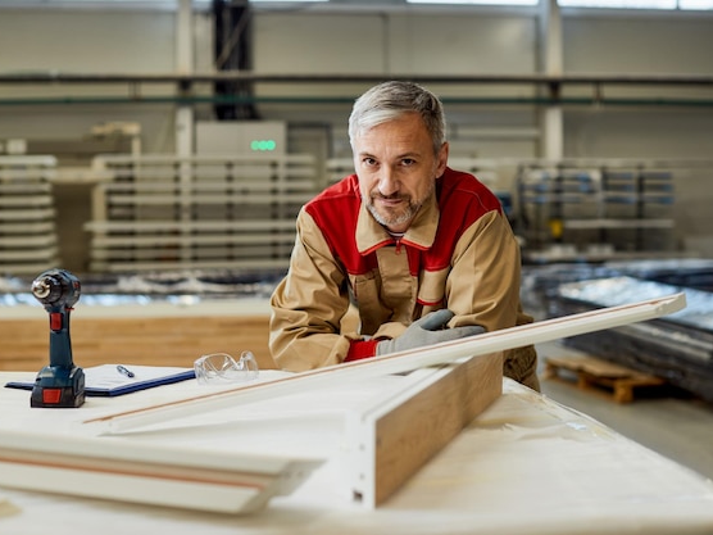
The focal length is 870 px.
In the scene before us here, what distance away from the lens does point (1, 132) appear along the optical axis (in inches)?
524

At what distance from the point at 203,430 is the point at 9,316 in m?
3.92

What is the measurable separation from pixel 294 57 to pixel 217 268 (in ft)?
12.8

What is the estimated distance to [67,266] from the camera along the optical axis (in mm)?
13676

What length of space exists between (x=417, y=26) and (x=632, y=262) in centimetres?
515

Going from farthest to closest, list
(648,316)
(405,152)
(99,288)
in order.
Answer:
(99,288)
(405,152)
(648,316)

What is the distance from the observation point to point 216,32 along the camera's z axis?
13114 mm

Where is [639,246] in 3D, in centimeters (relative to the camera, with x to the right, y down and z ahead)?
(448, -32, 1370)

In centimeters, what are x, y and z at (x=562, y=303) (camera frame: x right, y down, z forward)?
(195, 34, 822)

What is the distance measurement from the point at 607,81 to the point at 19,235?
29.5 feet

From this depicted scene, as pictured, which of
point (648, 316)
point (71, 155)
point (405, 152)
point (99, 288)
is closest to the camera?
point (648, 316)

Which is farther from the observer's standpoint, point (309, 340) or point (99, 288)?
point (99, 288)

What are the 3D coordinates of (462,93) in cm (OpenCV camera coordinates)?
(172, -284, 1410)

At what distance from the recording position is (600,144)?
1426 cm

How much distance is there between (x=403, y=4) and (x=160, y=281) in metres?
7.04

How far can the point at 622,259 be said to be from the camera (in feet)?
43.1

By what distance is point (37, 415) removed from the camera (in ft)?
6.32

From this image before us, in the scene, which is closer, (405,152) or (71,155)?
(405,152)

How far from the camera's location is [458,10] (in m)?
14.2

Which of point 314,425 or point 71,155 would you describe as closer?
point 314,425

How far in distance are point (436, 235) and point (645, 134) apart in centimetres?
1262

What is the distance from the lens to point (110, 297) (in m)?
6.51

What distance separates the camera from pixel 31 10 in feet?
44.3
